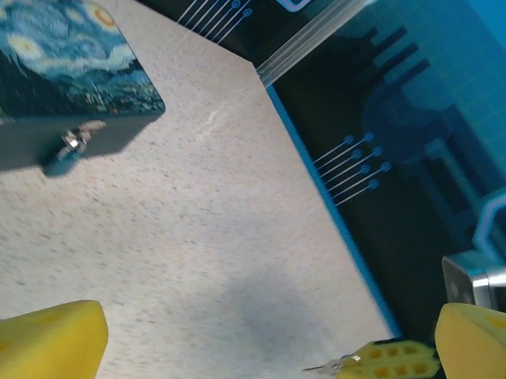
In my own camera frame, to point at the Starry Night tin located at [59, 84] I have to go up.
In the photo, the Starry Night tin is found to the left of the gripper.
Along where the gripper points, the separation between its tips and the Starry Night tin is 20 cm.
